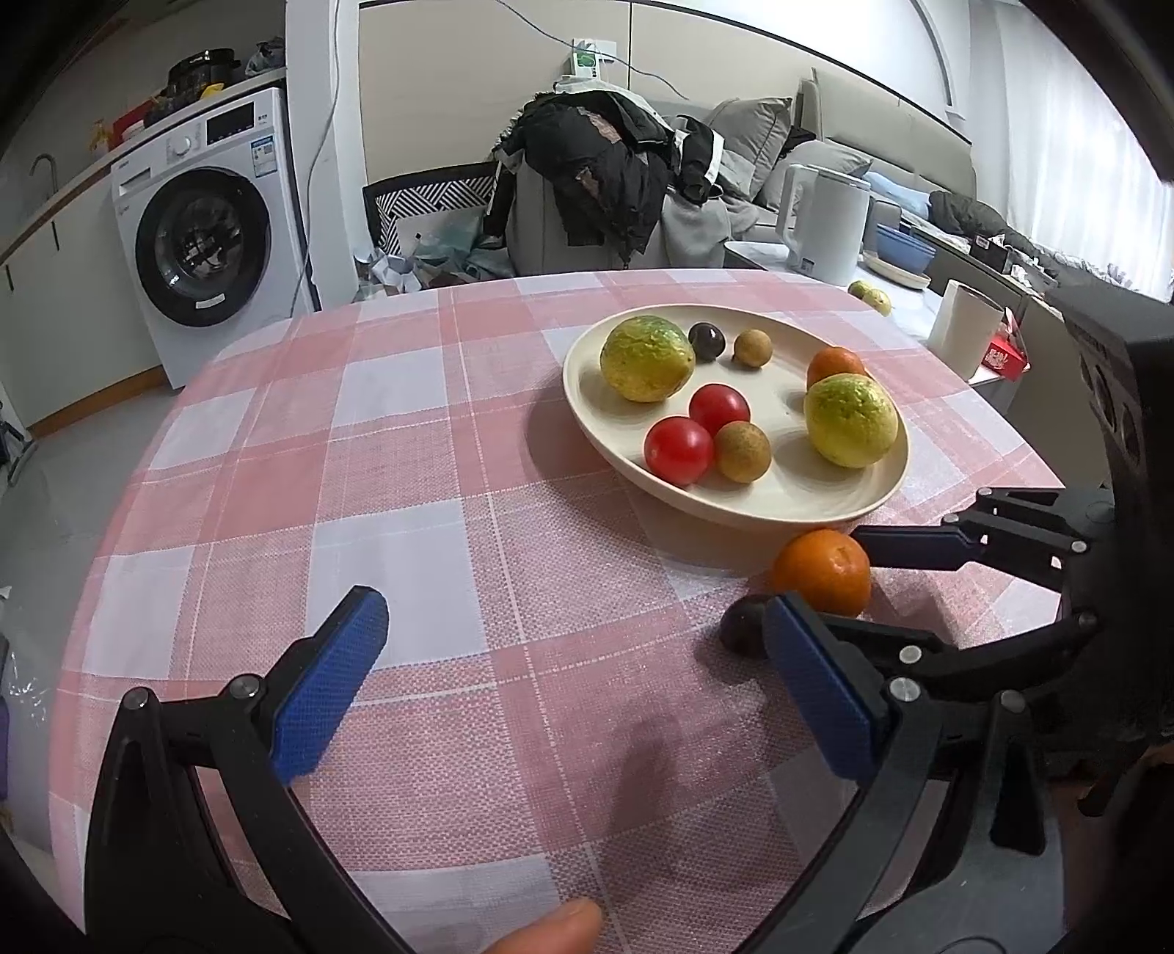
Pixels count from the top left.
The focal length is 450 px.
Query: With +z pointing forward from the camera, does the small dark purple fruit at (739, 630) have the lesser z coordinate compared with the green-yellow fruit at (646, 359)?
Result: yes
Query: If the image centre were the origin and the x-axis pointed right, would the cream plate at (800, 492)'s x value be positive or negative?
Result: positive
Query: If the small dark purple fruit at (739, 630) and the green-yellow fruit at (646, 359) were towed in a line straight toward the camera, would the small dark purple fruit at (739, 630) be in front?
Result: yes
